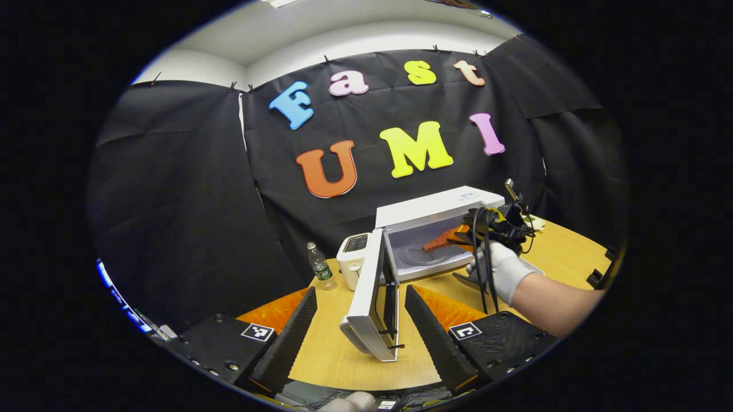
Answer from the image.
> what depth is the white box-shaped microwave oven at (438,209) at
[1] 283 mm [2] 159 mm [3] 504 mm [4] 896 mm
[3]
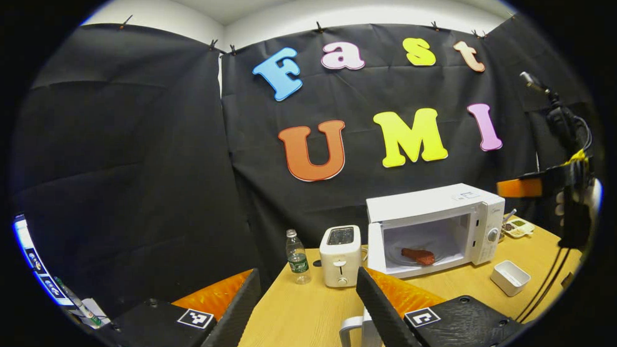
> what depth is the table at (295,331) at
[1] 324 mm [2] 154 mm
[1]
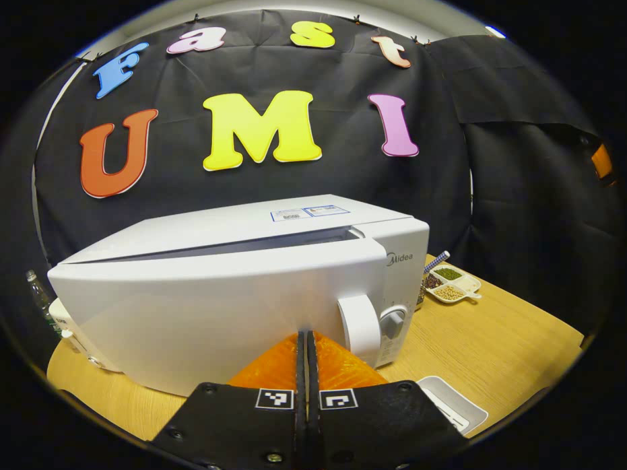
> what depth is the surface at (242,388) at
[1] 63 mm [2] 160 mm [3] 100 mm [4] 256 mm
[1]
